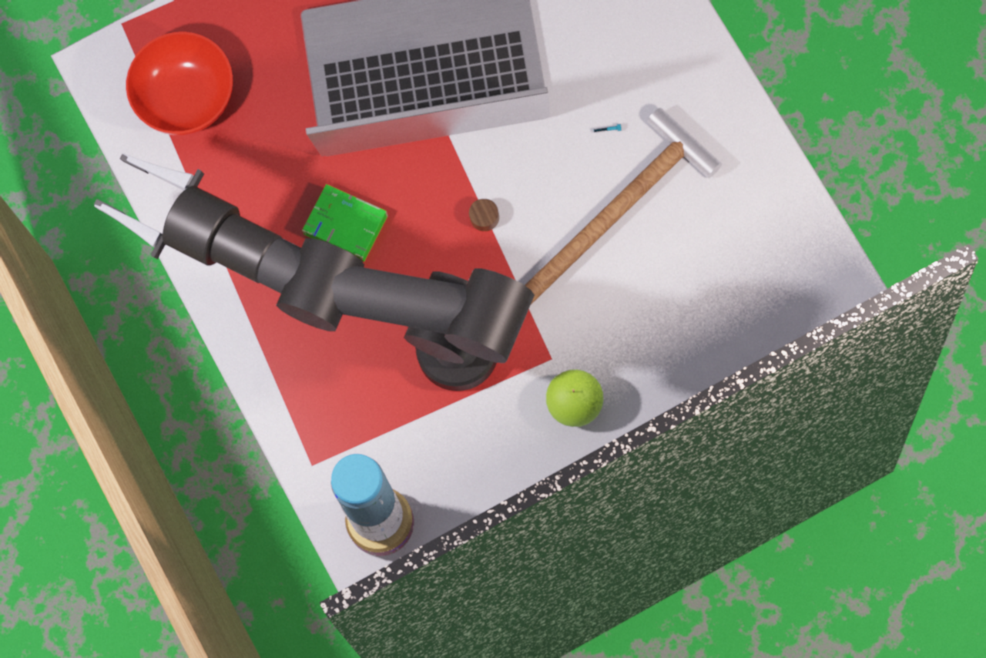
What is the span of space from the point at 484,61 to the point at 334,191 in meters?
0.27

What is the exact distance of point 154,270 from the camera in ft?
13.80

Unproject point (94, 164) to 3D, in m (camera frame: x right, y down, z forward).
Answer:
(-0.641, -0.265, 4.258)

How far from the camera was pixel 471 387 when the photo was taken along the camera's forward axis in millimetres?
3381

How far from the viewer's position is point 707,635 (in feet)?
13.13

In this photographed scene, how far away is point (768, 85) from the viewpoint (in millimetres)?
4219

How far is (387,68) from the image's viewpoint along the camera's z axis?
11.464ft

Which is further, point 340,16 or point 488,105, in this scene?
point 340,16

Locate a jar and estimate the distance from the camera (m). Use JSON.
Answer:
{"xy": [362, 490], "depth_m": 3.058}

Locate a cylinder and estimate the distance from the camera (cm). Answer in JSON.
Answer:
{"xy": [484, 214], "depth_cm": 342.3}

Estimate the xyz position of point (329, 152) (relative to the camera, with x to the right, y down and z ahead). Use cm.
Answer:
(-21.4, -23.0, 345.5)

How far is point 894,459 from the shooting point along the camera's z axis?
155.21 inches

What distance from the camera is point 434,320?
123.19 inches

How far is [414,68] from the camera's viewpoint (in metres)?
3.49

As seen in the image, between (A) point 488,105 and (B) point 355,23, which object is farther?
(B) point 355,23

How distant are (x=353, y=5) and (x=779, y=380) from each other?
0.89 m

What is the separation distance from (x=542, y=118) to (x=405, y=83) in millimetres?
188

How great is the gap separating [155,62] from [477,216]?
1.583 ft
